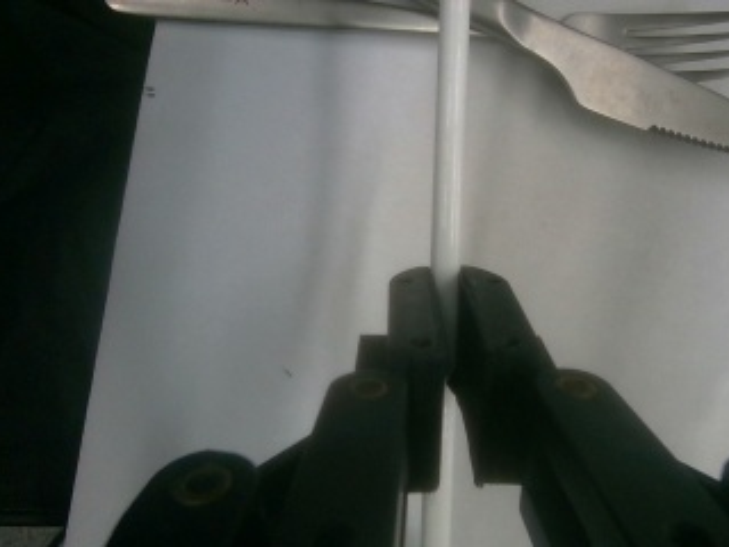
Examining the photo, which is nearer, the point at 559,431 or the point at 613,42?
the point at 559,431

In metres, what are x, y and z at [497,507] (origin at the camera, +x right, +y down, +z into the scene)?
(0.049, 0.086, 0.179)

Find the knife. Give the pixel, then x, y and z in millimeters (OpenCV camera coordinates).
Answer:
(659, 96), at (93, -56, 148)

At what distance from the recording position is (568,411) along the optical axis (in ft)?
0.21

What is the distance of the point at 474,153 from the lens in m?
0.16

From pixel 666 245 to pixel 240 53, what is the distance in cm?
15.8

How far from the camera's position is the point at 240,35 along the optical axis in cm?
14.6

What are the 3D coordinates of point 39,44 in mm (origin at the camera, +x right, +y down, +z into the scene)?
(-113, -80, 180)

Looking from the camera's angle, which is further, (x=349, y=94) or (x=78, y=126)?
(x=78, y=126)

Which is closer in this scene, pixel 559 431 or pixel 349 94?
pixel 559 431

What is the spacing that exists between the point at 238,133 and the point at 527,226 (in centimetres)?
9.8

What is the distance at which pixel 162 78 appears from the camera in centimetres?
14.5

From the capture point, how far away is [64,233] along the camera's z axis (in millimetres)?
183

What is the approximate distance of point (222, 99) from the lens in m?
0.15

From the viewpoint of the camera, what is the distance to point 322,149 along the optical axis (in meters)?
0.15

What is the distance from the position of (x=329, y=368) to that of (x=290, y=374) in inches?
0.49

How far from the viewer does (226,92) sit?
147 millimetres

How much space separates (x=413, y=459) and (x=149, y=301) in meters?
0.11
